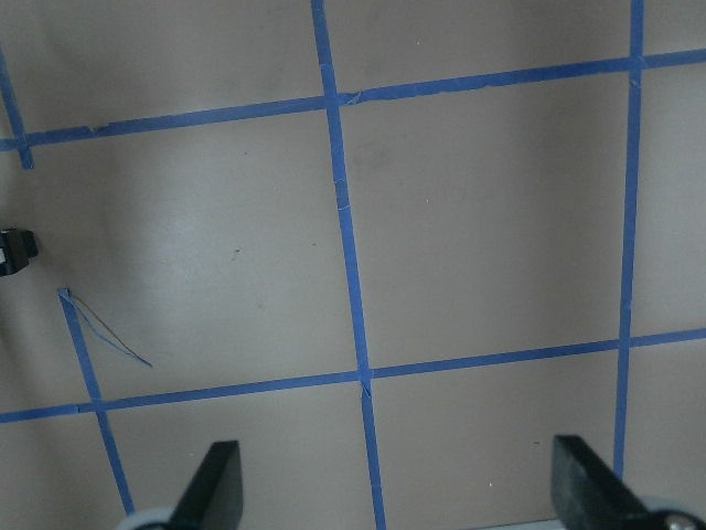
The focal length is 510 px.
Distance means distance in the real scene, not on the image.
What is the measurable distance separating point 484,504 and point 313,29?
466 millimetres

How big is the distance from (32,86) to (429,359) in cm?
39.2

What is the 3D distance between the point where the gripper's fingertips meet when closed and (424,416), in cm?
34.0

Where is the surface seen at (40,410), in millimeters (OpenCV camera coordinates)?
(-290, 133, 470)

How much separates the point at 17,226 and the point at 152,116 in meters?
0.149

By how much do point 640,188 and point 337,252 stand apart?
25.8cm

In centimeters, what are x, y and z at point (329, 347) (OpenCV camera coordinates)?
(-2.3, 7.4, 46.0)

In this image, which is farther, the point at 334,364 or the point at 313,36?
the point at 334,364

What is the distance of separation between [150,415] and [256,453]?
0.343 feet

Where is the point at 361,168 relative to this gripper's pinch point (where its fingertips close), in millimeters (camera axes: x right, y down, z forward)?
(-7, -136, 254)

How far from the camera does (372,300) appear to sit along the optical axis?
0.448 m

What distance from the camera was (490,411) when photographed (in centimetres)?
48.4

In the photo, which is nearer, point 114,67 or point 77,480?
point 114,67

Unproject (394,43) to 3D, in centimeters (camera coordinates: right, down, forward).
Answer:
(2.9, -16.7, 38.8)

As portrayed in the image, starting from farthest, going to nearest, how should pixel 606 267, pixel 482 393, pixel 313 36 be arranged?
1. pixel 482 393
2. pixel 606 267
3. pixel 313 36

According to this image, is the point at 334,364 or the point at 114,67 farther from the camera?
the point at 334,364

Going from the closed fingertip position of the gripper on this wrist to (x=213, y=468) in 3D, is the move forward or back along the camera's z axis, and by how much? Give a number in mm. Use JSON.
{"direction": "back", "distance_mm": 32}

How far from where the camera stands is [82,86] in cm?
39.0

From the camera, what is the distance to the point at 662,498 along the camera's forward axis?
52.0 cm

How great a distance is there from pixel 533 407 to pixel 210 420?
0.996 feet

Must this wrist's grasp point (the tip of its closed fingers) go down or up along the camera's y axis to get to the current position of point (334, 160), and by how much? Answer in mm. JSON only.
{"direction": "up", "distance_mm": 141}

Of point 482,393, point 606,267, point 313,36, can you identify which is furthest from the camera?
point 482,393

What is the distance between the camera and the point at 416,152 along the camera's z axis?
0.412 metres

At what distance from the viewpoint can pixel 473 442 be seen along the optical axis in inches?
19.46

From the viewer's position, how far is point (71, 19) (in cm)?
37.6

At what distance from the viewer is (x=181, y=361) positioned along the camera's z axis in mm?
460

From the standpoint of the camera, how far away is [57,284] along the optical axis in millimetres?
436
